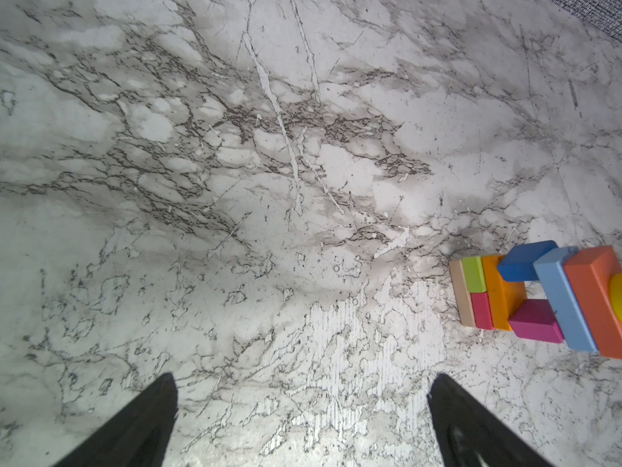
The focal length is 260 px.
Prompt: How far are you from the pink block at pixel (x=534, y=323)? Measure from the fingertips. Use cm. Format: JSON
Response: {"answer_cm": 19.9}

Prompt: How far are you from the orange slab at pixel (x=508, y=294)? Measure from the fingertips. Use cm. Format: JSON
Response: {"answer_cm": 20.8}

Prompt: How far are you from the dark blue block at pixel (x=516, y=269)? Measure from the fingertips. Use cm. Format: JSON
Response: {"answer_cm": 20.3}

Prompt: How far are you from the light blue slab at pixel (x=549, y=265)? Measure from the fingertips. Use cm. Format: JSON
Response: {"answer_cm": 19.0}

